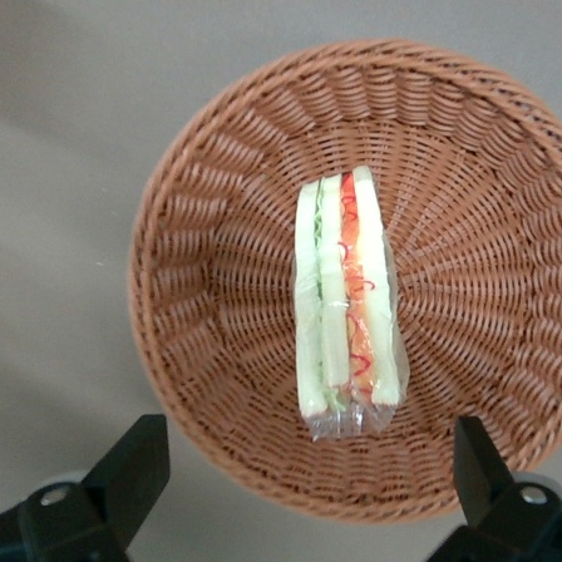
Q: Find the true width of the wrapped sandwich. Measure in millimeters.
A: 51 mm
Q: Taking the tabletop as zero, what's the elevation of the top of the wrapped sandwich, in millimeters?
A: 132 mm
